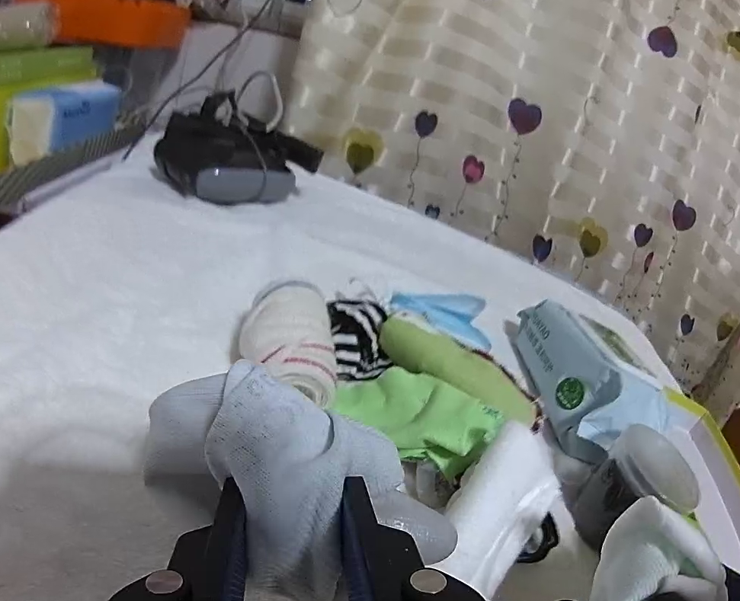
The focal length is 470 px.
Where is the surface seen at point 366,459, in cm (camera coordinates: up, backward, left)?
(-4.2, -12.1, 0.0)

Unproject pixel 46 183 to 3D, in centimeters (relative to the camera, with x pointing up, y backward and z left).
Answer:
(13.1, -37.8, 31.2)

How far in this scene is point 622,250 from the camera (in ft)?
2.709

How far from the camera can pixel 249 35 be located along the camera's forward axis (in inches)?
28.42

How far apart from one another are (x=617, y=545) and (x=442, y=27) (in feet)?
2.348

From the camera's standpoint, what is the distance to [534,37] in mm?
685

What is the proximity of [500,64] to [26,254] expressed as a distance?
734 millimetres

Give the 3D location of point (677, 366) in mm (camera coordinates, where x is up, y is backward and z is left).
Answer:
(-124, -954, -754)

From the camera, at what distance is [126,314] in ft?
0.823

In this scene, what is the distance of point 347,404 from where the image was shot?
250 millimetres

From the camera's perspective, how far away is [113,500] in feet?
0.500

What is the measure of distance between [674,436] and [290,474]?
0.460 meters

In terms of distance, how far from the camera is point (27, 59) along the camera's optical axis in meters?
0.359

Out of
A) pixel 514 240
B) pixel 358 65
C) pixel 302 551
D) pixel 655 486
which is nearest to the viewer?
pixel 302 551

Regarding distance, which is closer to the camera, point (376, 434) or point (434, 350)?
point (376, 434)

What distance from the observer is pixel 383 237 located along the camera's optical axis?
507 mm

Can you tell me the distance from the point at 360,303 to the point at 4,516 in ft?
0.768

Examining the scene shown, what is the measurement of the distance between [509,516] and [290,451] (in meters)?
0.112

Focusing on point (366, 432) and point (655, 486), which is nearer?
point (366, 432)

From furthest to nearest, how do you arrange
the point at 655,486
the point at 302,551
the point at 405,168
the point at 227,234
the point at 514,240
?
the point at 514,240 > the point at 405,168 > the point at 227,234 > the point at 655,486 > the point at 302,551

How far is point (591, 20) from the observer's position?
619 millimetres

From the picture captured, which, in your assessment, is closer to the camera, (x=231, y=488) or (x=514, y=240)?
(x=231, y=488)

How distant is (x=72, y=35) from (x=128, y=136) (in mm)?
223
